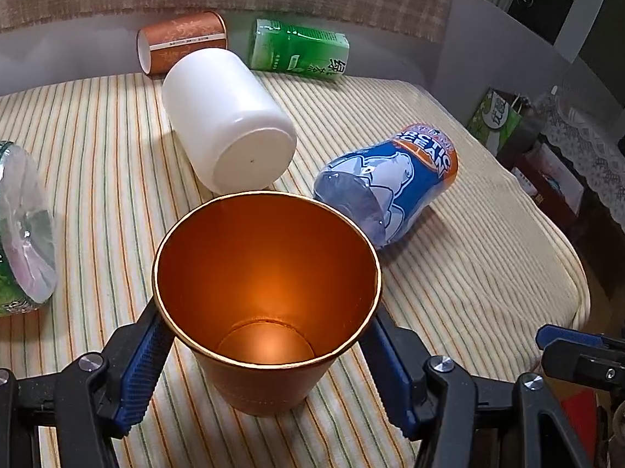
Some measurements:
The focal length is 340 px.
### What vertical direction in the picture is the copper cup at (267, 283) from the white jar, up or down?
down

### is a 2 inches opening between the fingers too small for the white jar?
Yes.

